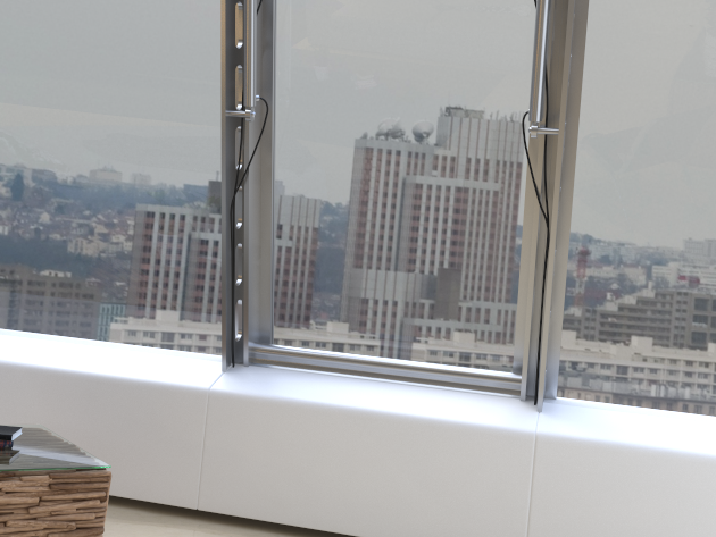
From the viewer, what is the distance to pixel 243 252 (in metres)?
5.11

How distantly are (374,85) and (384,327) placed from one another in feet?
3.99

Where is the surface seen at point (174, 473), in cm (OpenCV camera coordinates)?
(-89, 99, 486)

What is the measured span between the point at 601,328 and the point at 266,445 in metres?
1.68

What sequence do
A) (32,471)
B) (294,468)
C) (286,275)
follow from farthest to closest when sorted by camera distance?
(286,275) > (294,468) > (32,471)

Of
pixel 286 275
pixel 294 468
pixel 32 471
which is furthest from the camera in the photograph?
pixel 286 275

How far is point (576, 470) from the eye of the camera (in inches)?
176

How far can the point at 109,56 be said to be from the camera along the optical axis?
16.6 ft

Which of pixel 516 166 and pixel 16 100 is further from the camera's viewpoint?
pixel 16 100

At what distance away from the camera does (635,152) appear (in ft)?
15.1

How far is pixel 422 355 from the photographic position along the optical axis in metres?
5.11

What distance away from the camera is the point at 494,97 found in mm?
4683

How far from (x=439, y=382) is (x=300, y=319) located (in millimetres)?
794

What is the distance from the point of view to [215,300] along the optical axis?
17.4ft

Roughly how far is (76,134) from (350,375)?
1.91 meters

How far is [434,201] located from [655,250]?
3.41 feet

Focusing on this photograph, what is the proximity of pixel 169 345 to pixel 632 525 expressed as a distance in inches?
98.7

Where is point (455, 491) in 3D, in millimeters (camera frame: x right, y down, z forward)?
(432, 994, 4576)

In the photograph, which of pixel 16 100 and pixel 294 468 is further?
pixel 16 100

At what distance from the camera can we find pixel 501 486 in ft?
14.9

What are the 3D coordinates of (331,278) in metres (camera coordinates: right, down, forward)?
(-0.14, 0.05, 5.11)

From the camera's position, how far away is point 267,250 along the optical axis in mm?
5107

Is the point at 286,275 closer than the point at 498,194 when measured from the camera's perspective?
No
